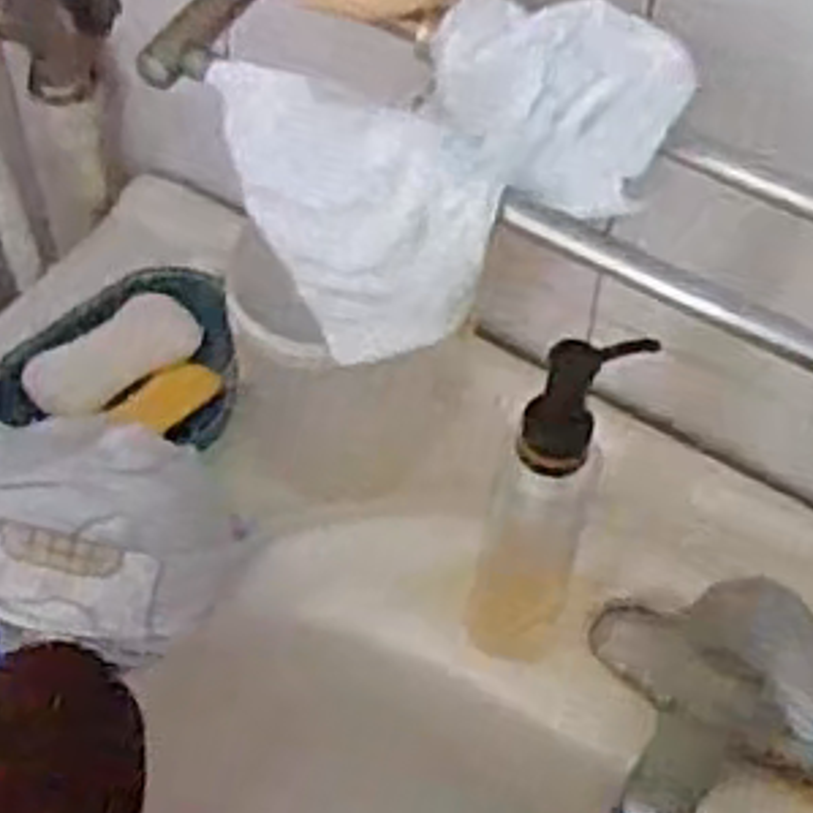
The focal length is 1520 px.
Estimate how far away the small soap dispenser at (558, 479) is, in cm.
59.3
